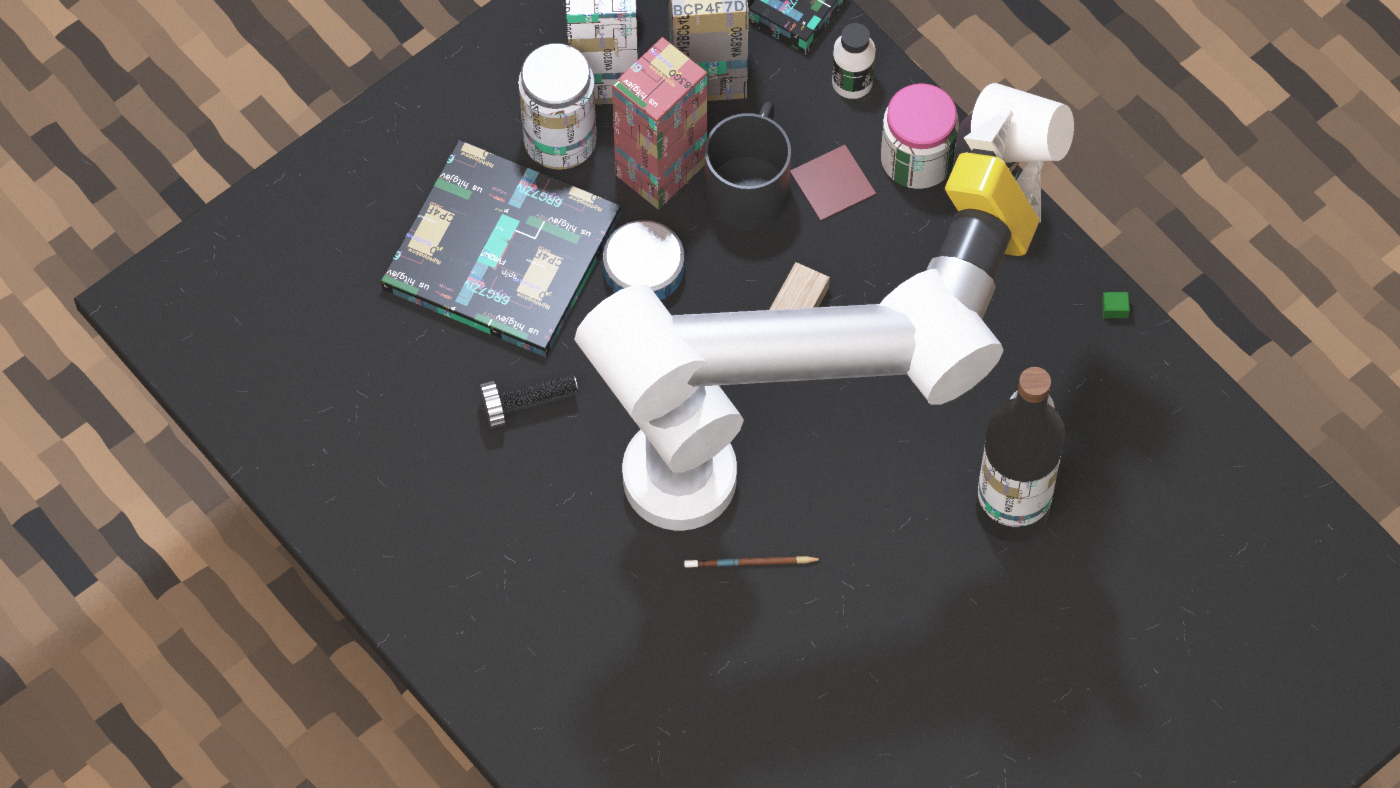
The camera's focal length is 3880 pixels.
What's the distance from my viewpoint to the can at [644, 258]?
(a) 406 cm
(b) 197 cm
a
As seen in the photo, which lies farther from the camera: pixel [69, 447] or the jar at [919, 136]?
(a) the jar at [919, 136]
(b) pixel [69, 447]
b
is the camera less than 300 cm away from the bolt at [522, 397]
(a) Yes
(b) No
b
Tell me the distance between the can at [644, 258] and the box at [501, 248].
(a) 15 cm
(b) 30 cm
a
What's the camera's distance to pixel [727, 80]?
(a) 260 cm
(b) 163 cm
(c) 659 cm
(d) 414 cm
d
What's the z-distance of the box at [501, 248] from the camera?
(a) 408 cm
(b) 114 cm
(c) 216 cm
a
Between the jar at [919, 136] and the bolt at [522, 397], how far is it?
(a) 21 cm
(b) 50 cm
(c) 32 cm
b
